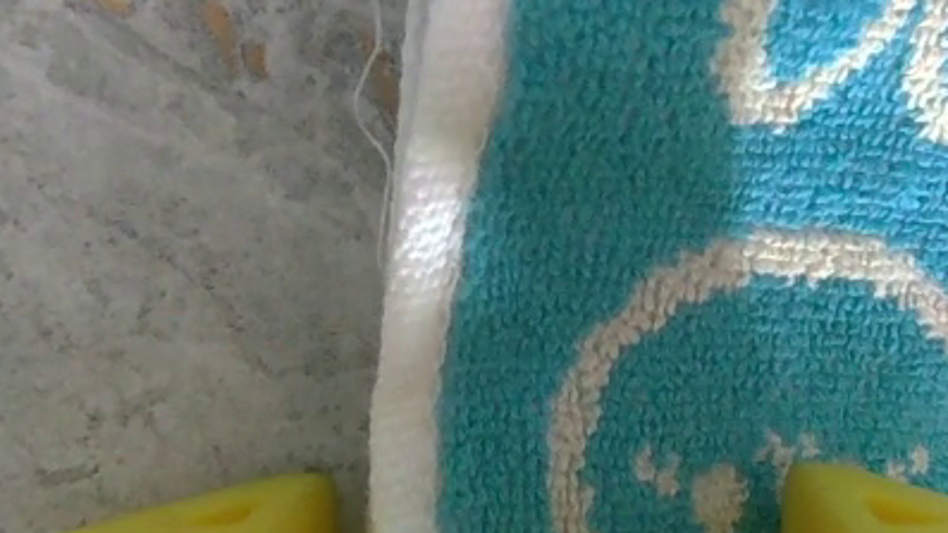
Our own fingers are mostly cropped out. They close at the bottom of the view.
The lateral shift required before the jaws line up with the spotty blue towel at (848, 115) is 2.8 cm to the right.
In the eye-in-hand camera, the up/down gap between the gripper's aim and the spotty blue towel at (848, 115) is 3.7 cm up.
